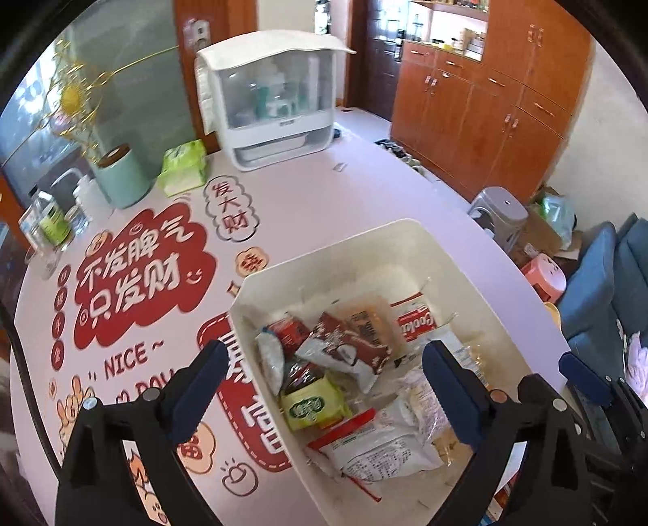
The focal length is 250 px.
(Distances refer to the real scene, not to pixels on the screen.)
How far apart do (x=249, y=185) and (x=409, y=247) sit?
337mm

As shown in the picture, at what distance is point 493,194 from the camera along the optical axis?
102.8 centimetres

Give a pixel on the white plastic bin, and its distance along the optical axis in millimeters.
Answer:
[336, 247], 268 millimeters

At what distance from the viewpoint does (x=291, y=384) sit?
0.226 metres

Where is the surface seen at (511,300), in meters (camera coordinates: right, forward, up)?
(0.316, 0.326, -0.043)

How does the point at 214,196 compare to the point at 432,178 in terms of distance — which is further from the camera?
the point at 432,178

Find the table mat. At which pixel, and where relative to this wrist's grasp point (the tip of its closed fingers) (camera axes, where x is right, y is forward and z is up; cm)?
[134,283], offset (-31.5, 20.0, 1.9)

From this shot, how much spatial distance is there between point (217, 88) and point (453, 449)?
2.028 ft

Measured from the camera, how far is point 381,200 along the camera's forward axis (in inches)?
17.50

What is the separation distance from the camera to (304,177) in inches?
18.99

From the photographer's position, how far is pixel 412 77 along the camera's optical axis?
1412mm

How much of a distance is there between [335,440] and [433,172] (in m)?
2.079

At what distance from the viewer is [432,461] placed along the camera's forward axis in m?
0.169

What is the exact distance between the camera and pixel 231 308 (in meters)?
0.233

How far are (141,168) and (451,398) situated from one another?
668mm

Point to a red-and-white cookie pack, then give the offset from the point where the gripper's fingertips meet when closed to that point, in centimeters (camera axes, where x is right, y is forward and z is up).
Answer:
(415, 324), offset (11.6, 15.8, -2.7)

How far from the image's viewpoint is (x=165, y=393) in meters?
0.066

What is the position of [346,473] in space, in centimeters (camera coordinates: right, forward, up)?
(2.2, 17.1, -18.0)

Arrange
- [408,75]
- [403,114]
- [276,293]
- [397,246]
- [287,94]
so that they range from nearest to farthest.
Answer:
1. [276,293]
2. [397,246]
3. [287,94]
4. [408,75]
5. [403,114]

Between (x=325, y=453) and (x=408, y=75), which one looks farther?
(x=408, y=75)
